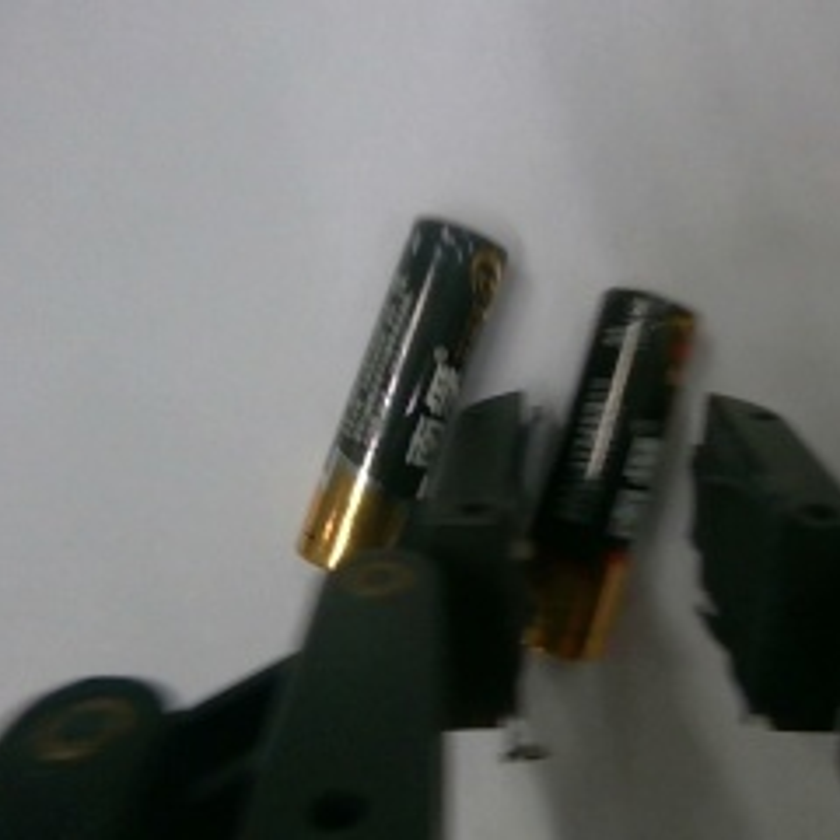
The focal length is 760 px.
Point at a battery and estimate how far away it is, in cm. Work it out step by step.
Position in the image: (453, 260)
Edges: (354, 382), (445, 416)
Span in the image = √((445 - 354)² + (416 - 382)²) = 97 px
True span ≈ 1.3 cm
Distance from the camera = focal length · true span / span in the image = 760 · 1.3 / 97 = 10.2 cm
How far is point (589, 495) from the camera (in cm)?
10.1
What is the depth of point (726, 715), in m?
0.113
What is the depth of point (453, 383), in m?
0.102
